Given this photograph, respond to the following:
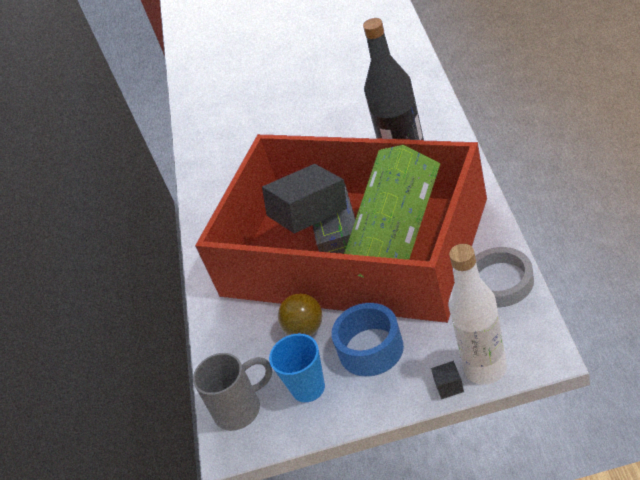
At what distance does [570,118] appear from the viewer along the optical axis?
10.020 ft

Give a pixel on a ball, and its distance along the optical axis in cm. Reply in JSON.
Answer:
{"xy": [300, 315], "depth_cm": 139.4}

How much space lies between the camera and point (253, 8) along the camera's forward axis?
2.157 m

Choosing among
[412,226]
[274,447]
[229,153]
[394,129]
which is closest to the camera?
[274,447]

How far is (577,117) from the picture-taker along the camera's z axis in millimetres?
3049

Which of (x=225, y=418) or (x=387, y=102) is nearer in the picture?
(x=225, y=418)

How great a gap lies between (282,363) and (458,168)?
425mm

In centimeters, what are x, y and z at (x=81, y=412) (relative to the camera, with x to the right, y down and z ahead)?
(-43.5, 31.4, 174.9)

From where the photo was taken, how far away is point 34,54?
2.128 meters

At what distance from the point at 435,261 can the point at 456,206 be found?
11.1 centimetres

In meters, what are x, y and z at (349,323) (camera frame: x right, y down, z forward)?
(0.043, 0.121, 1.396)

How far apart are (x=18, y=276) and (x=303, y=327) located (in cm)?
55.2

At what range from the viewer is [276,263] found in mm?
1426

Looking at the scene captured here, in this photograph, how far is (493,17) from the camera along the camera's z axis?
139.70 inches

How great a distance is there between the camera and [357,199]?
1.622 m

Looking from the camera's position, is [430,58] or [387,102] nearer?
[387,102]

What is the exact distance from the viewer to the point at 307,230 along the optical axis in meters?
1.599

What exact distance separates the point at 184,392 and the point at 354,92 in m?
1.101
